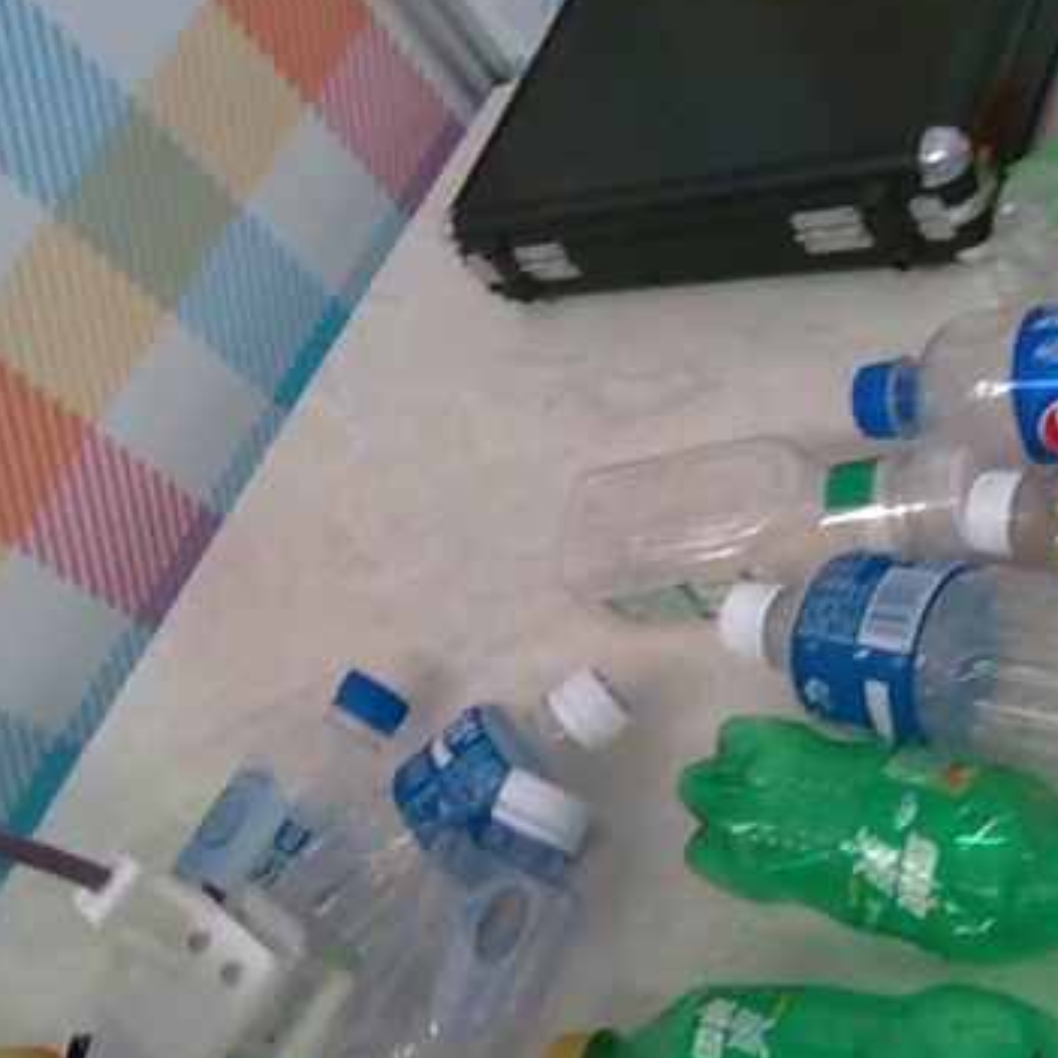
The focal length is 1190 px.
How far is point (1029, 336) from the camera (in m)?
0.40
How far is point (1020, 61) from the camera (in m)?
0.49
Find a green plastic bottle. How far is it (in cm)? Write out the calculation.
Location: (957, 860)
Edge pixels: (928, 948), (968, 763)
Size in the image = √((968 - 928)² + (948 - 763)²) = 189 px
Actual size ≈ 5.4 cm
Distance = focal length × actual size / size in the image = 1190 × 5.4 / 189 = 34.0 cm
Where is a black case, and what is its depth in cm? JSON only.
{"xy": [743, 100], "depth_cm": 53.9}
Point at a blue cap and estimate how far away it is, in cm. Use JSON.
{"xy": [890, 384], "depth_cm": 44.9}
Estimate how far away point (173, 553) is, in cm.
77.3
